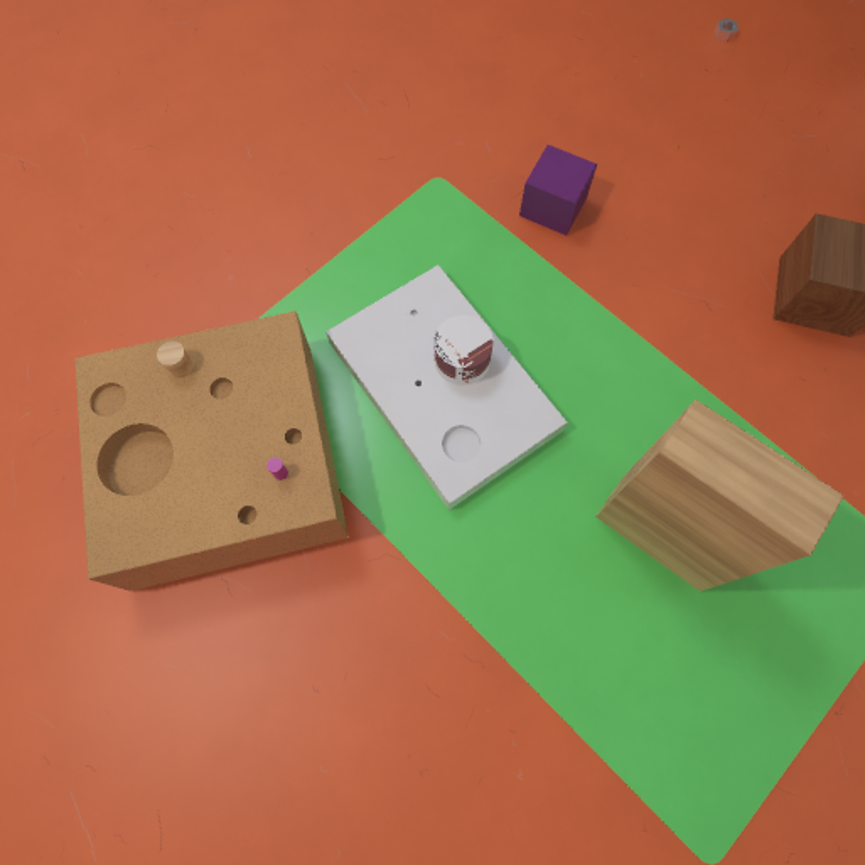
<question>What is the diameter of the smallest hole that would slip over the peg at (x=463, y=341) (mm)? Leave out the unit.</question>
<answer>38</answer>
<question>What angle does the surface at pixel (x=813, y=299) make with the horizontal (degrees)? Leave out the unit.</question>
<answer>90</answer>
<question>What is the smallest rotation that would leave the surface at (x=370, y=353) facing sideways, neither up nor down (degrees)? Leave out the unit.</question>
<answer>90</answer>
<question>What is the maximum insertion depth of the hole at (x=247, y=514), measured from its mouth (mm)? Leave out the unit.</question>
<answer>9</answer>
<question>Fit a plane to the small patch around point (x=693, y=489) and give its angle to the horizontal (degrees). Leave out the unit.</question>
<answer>90</answer>
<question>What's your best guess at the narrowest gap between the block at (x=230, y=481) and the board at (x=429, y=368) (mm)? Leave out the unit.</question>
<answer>14</answer>
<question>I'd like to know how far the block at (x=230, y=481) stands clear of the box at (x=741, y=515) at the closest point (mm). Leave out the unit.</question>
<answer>157</answer>
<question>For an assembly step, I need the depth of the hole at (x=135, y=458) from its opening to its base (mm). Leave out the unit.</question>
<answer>14</answer>
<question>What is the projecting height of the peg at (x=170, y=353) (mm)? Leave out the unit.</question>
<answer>18</answer>
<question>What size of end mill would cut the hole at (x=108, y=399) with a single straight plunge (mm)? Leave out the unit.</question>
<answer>22</answer>
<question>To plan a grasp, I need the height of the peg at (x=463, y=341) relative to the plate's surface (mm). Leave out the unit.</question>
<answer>27</answer>
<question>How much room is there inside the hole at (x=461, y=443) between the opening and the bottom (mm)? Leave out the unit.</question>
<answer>6</answer>
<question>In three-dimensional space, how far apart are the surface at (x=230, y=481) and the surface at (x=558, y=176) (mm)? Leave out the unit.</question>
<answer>309</answer>
